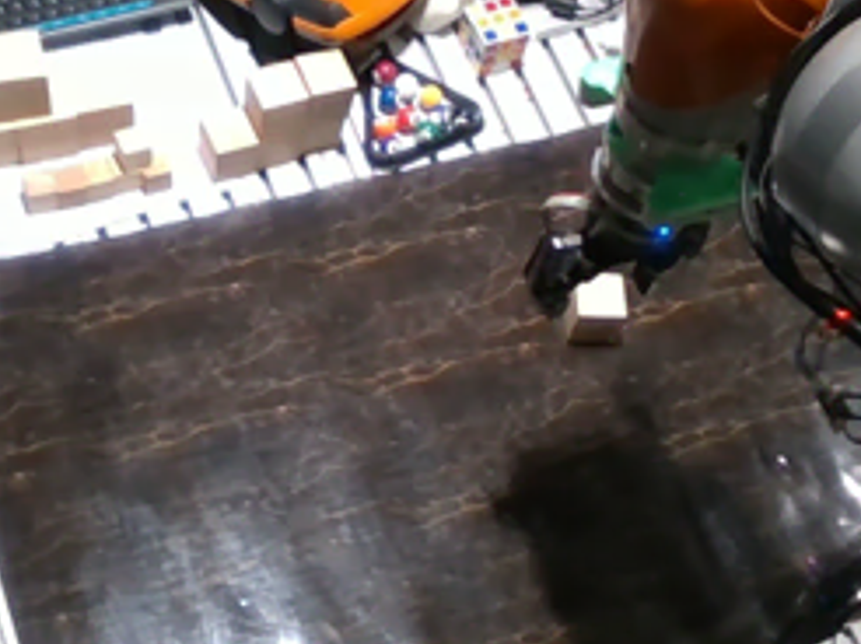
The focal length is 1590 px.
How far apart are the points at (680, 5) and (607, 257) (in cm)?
30.2
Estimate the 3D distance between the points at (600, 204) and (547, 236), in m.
0.05
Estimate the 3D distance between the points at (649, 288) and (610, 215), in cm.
15.5
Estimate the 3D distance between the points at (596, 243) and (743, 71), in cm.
25.4
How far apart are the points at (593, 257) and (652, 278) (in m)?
0.10
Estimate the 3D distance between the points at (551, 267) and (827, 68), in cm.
39.1
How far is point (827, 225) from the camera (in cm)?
87.5
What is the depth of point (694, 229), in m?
1.27
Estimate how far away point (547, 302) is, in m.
1.31
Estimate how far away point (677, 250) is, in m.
1.31
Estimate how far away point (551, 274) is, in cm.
125.3
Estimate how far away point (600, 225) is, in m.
1.22
